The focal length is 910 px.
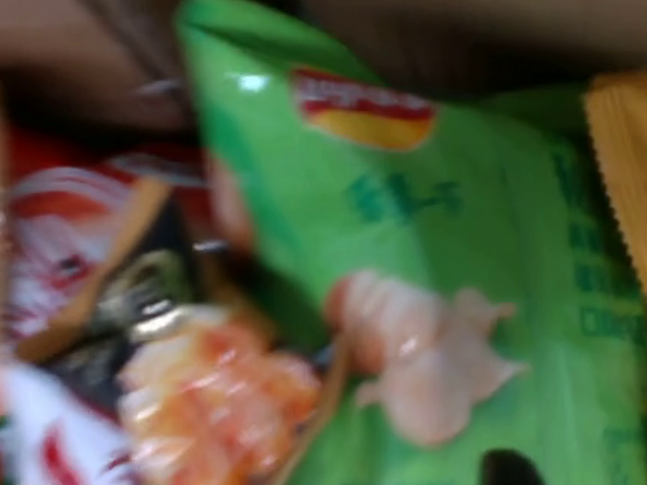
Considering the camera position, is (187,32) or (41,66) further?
(41,66)

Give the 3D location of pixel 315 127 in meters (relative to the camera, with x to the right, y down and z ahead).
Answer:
(-0.002, -0.024, 0.192)

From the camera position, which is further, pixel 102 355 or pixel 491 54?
pixel 491 54

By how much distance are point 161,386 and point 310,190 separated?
54mm

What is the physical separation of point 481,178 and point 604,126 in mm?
47

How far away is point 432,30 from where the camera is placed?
0.897ft

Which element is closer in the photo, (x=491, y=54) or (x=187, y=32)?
(x=187, y=32)

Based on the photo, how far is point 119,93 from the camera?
0.246 m

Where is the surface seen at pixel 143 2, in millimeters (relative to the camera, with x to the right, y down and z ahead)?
(-41, -55, 214)

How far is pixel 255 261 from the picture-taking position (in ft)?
0.679

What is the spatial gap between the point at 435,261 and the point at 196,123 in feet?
0.322

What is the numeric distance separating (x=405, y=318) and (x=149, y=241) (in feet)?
0.205

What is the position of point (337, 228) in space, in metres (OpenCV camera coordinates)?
(0.003, -0.003, 0.193)

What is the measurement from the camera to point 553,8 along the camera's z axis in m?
0.256

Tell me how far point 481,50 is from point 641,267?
0.090 metres

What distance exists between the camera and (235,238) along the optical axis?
210 millimetres

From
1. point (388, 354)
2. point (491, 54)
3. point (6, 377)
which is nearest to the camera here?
point (388, 354)

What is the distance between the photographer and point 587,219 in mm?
229

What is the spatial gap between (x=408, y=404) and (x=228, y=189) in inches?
2.45

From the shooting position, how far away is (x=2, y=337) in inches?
8.82

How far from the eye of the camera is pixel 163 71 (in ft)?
0.763

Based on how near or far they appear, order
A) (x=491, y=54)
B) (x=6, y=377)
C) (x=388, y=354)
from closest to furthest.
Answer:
(x=388, y=354)
(x=6, y=377)
(x=491, y=54)

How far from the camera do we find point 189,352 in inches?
7.82
